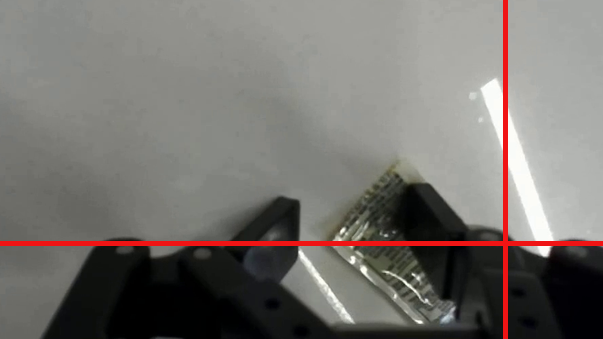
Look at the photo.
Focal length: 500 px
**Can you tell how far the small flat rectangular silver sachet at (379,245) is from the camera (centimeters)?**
17.8

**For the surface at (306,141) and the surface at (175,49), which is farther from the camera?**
surface at (306,141)

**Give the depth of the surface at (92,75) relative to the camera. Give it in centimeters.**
12.0

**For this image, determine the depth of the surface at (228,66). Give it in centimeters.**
13.3

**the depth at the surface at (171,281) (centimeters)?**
11.0

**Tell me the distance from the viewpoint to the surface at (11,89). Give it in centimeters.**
11.4

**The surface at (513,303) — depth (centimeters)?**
9.8

